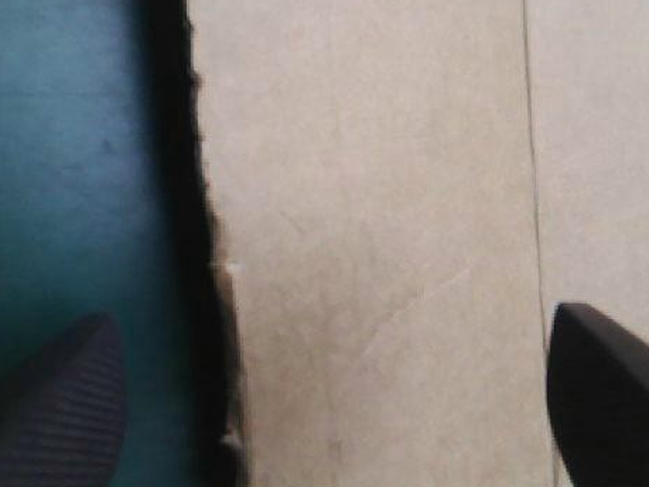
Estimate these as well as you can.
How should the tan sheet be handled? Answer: Grip it gently so that it doesn't bend or tear, especially along its rough edge.
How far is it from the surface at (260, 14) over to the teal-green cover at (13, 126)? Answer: approximately 56 mm
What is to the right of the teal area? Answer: A tan, cardboard-like sheet is to the right of it, past a dark gap.
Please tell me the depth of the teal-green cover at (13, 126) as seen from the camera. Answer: approximately 132 mm
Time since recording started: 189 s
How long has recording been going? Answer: 189 seconds
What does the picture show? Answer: A close-up of a tan, cardboard-like surface with a rough edge beside a teal surface, with two dark gripper fingers at the lower corners.
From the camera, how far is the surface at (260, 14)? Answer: approximately 150 mm
